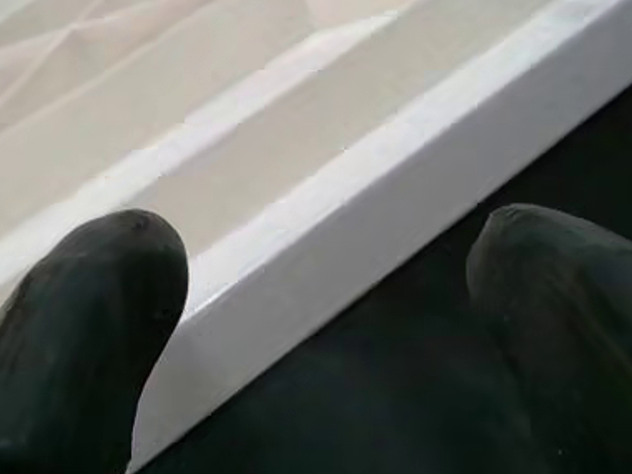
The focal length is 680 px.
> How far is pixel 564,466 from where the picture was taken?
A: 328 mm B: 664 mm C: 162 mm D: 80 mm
D
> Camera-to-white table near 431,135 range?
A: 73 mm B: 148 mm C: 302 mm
B
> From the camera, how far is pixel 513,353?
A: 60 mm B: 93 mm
B
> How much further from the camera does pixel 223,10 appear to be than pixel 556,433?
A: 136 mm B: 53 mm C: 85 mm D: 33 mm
A
